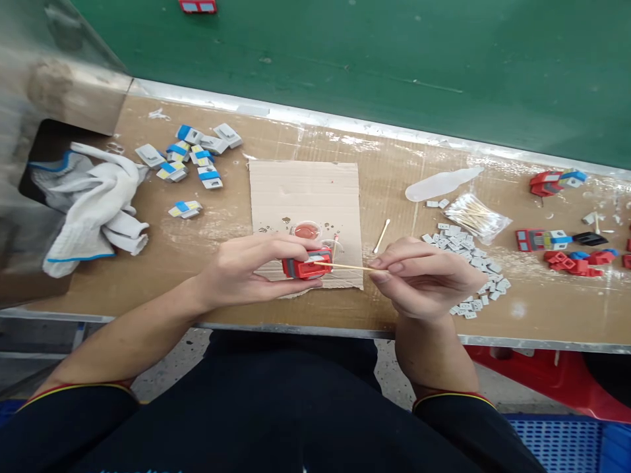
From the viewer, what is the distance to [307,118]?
0.308 metres

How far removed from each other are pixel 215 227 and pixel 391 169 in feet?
0.936

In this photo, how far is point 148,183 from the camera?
26.1 cm

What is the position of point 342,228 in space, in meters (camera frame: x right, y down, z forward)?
(0.038, -0.015, 0.301)

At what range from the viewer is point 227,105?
0.288 meters

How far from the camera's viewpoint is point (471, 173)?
238mm

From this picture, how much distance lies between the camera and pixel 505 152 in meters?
0.370

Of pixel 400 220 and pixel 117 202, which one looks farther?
pixel 400 220

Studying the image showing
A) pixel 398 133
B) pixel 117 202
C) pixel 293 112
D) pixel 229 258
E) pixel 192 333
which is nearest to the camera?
pixel 229 258

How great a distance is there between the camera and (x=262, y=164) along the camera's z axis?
0.285 m

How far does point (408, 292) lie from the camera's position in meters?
0.160

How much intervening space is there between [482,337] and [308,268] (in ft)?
1.196

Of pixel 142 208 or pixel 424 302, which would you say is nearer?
pixel 424 302

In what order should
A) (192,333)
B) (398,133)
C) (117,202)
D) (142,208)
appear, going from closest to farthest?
(117,202) → (142,208) → (398,133) → (192,333)

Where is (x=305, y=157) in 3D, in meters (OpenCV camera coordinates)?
(-0.016, -0.152, 0.302)

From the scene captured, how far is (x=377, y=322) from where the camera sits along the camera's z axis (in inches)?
12.22

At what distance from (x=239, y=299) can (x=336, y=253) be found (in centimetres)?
15.8

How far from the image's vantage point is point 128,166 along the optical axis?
0.232m

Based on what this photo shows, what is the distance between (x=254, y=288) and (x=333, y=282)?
0.142 metres

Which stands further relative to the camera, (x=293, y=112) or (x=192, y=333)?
(x=192, y=333)

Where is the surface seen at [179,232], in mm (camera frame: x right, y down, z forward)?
(-184, -7, 268)

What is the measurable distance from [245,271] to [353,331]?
0.238 metres

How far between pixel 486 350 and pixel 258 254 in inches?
53.34
